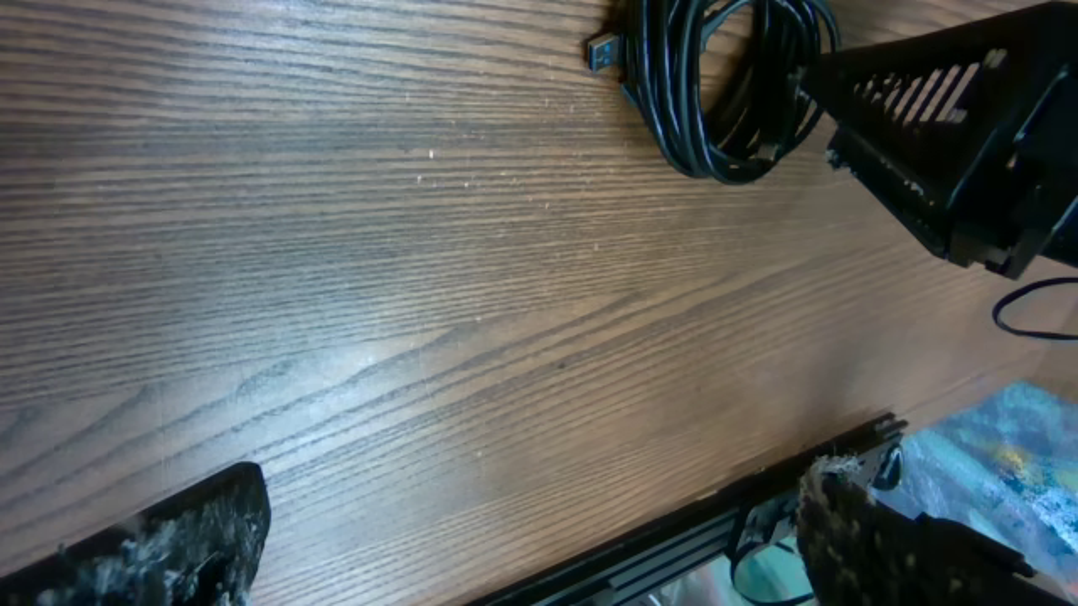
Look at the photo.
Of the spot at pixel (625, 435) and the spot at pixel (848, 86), the spot at pixel (848, 86) is higher.
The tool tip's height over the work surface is 0.15 metres.
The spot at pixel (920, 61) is 0.08 metres above the work surface.
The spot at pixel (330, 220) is 0.00 metres above the work surface.
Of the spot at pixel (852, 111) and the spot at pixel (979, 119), the spot at pixel (979, 119) is higher.
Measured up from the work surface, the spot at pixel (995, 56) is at 0.11 metres.
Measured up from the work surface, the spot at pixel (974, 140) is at 0.12 metres.
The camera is 0.21 metres above the work surface.
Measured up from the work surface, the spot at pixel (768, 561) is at 0.03 metres.
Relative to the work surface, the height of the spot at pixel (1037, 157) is 0.13 metres.
